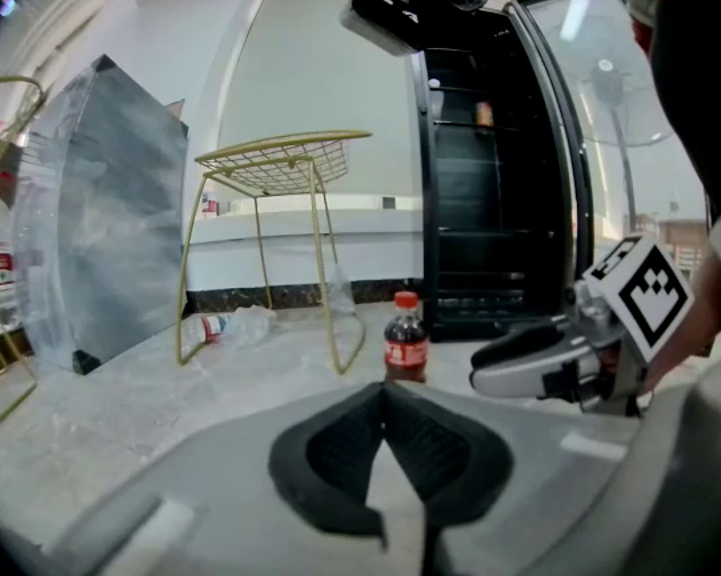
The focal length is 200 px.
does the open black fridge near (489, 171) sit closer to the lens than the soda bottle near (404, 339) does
nope
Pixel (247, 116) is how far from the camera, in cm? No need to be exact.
83 cm
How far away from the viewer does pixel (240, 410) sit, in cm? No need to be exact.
25 cm
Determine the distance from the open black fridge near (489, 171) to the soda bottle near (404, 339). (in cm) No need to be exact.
72 cm
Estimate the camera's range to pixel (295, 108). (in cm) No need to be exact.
86 cm
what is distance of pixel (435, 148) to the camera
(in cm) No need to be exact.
37 cm
